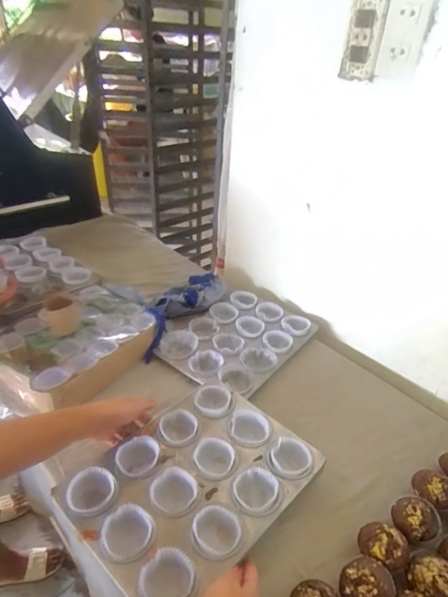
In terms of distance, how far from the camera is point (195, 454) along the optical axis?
60.6cm

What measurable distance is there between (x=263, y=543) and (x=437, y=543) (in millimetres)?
248

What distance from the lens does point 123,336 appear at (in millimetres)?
820

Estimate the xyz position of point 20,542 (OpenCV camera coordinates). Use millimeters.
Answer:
(-697, 838, 1304)

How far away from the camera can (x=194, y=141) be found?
6.107ft

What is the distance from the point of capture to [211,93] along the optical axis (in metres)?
1.725

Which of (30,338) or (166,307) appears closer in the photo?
(30,338)

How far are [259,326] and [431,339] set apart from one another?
365 mm

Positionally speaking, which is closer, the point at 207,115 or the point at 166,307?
the point at 166,307

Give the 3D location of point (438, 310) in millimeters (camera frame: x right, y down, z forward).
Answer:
(430, 28, 786)

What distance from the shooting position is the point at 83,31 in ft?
4.516

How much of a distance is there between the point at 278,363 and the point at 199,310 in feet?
0.842

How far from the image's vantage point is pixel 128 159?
2.116 metres

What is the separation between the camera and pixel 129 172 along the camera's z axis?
84.73 inches

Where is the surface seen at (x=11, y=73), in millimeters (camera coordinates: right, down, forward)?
(-643, -673, 1322)

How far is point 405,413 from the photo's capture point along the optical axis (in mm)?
742

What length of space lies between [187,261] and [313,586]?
37.62 inches

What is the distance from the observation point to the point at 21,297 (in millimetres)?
972

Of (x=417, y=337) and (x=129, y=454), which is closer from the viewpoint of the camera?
(x=129, y=454)

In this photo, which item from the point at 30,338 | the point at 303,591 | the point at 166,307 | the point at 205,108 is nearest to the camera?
the point at 303,591

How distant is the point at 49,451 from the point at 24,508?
1.143 metres

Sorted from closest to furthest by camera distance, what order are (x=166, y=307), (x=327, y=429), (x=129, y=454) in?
(x=129, y=454) < (x=327, y=429) < (x=166, y=307)

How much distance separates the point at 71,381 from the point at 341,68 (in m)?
0.737
